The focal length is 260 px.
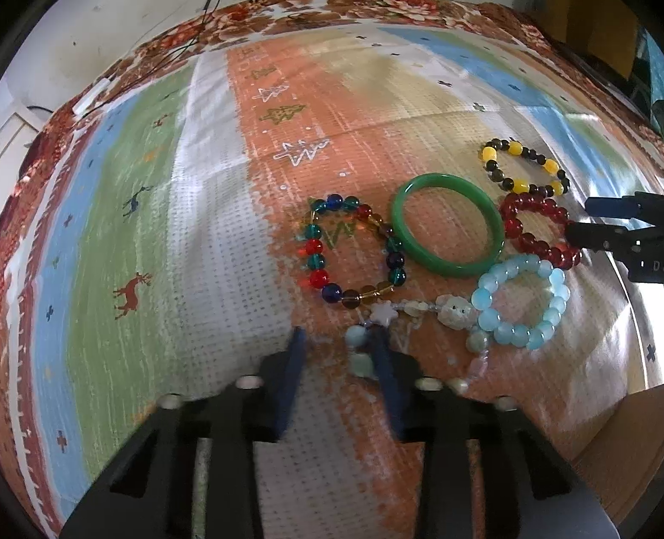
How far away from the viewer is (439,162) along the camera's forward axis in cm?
16.5

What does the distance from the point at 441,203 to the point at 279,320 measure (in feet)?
0.39

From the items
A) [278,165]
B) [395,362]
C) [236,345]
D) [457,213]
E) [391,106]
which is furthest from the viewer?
[391,106]

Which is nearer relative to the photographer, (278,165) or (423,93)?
(278,165)

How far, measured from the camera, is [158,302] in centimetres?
12.6

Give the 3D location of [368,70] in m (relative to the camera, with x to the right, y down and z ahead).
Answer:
(0.041, -0.234, 0.240)

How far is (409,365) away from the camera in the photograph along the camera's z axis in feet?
0.28

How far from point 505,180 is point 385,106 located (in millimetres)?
122

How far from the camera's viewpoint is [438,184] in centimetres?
15.6

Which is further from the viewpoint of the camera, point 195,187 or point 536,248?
point 195,187

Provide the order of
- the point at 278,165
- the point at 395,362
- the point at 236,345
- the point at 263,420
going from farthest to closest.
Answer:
the point at 278,165 → the point at 236,345 → the point at 395,362 → the point at 263,420

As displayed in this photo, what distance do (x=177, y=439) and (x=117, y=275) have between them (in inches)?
5.68

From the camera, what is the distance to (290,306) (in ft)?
0.41

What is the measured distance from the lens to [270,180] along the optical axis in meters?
0.16

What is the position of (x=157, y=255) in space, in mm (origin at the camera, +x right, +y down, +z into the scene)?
(-112, -9, 141)

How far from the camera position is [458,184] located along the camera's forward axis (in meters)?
0.15

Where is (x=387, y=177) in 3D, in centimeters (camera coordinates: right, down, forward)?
(3.6, -6.0, 16.0)

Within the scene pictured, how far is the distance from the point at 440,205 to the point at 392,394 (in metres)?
0.12

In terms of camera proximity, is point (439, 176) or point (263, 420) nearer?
point (263, 420)

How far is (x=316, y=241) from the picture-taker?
13.8cm

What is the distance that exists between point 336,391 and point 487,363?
2.93 inches

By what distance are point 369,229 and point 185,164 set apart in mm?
164

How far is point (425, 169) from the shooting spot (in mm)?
163
